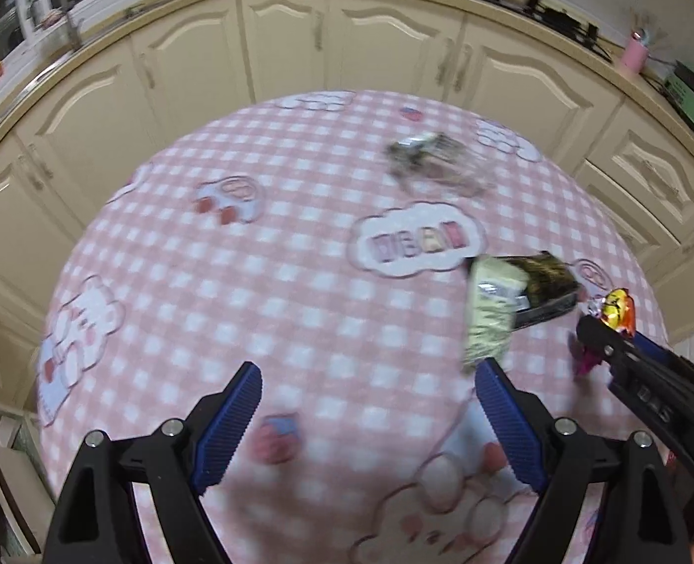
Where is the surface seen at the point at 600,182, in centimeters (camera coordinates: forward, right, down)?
(55.6, 64.9, -26.1)

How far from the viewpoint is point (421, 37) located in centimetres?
56.6

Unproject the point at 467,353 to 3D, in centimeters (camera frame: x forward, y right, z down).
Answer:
(15.9, 6.8, 4.0)

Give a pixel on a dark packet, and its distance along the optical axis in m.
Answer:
(548, 277), 0.177 m

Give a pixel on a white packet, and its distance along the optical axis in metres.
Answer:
(490, 308), 0.170 metres

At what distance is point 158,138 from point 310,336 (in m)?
1.07

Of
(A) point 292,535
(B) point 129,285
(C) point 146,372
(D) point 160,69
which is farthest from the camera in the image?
(D) point 160,69

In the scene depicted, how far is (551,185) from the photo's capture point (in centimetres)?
23.3

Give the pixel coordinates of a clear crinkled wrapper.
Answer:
[434, 161]

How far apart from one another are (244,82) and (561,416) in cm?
136.1

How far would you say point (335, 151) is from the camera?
24.2cm

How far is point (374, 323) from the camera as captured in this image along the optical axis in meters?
0.18

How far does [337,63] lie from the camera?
762 millimetres

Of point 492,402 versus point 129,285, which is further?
point 129,285

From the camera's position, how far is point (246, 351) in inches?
6.58

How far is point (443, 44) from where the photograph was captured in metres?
0.55

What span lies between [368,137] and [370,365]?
0.639 ft

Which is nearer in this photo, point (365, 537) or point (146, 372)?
point (365, 537)

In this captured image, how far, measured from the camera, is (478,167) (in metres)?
0.24

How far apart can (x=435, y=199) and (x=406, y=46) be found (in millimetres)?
678
